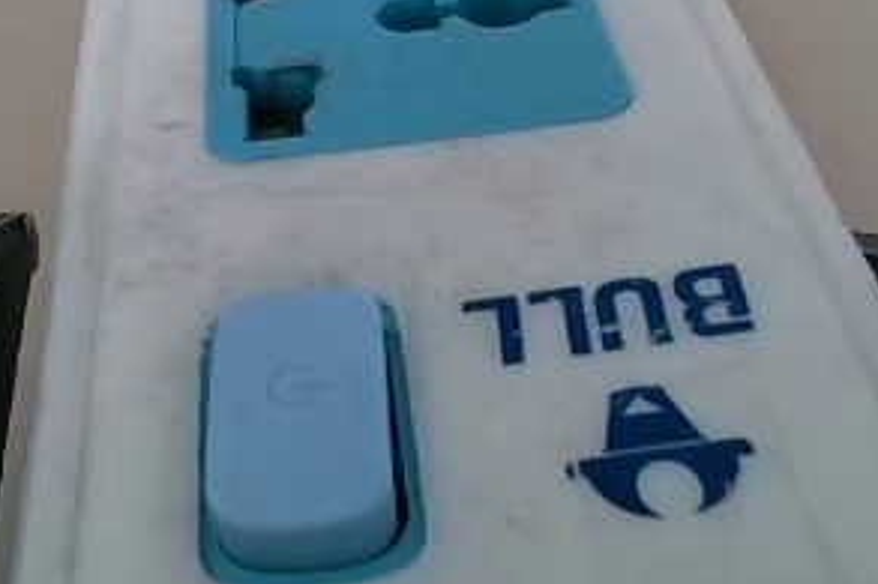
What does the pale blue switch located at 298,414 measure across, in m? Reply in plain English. The pale blue switch located at 298,414 measures 0.011 m across.
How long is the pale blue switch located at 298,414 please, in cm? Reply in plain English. Taking its longest dimension, the pale blue switch located at 298,414 measures about 1.7 cm.
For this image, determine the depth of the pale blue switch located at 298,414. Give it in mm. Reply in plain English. Looking through the camera, the pale blue switch located at 298,414 is about 69 mm away.
